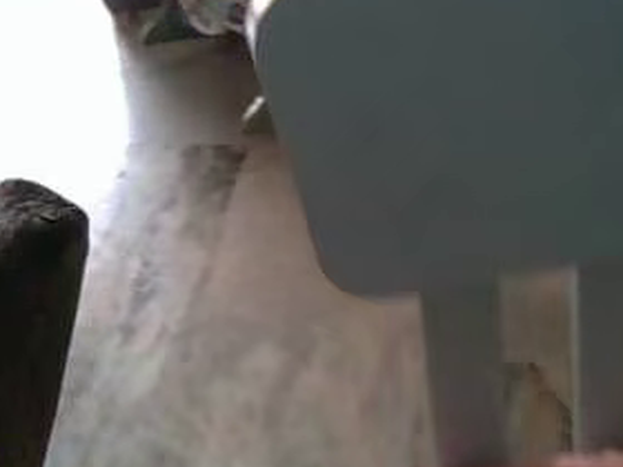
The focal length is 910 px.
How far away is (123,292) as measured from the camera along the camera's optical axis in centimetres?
118.2

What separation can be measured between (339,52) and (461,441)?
9.89 inches

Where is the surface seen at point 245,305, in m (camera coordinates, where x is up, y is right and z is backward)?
(-0.091, -0.082, -1.139)

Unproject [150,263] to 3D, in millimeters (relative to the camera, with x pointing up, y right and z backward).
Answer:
(-41, -216, -1216)

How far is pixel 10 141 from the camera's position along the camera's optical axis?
4.848ft

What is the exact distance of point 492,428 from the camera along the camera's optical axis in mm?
537

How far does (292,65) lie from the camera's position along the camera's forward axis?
41.9cm

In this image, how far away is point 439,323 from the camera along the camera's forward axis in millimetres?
506

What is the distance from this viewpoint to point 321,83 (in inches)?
16.73

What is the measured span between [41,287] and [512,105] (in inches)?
15.04

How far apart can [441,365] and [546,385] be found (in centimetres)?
50.2

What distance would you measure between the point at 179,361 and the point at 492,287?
0.648 meters

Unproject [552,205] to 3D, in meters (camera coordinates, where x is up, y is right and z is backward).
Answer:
(0.014, 0.126, -0.469)

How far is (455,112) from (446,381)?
0.167 m

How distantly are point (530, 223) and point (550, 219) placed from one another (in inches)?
0.43

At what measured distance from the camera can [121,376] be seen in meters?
1.076

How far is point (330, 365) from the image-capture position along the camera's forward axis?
3.446 ft

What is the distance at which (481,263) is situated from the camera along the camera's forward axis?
0.482 metres
